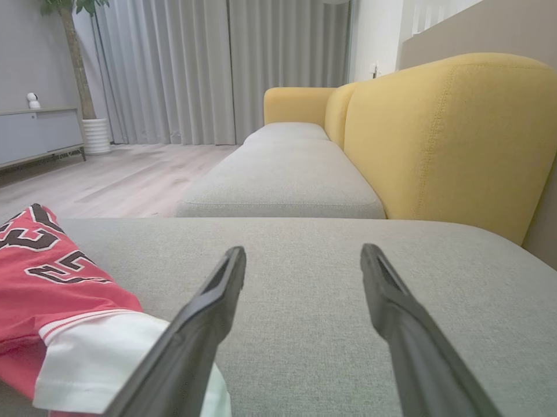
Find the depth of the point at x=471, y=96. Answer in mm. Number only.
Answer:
555
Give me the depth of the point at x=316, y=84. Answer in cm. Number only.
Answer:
369.9
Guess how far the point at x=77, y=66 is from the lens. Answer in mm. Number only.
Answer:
3212
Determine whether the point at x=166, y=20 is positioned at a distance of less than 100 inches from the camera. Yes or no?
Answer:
No
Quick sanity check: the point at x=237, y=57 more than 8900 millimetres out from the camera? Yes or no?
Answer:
No
